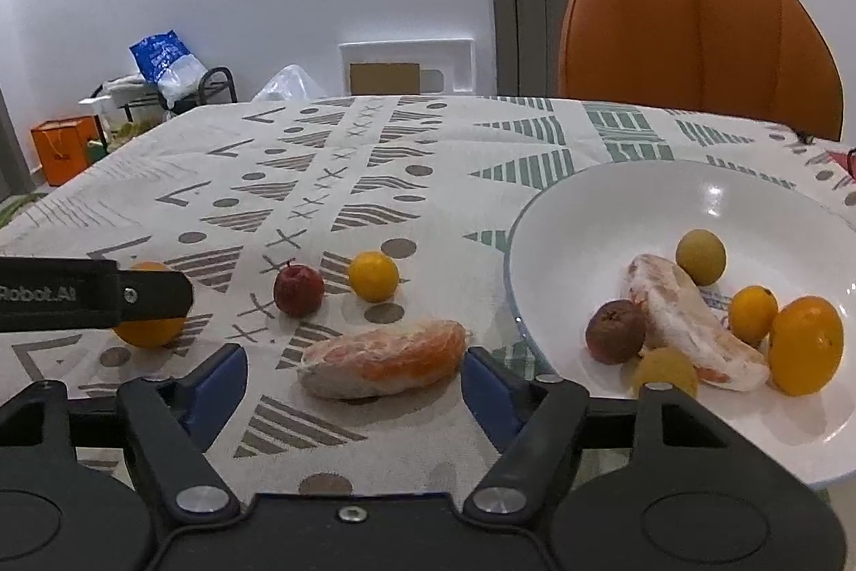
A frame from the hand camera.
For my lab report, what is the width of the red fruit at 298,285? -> From the image, the width of the red fruit at 298,285 is estimated at 0.024m.
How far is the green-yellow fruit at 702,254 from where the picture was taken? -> The distance between the lens and the green-yellow fruit at 702,254 is 0.200m.
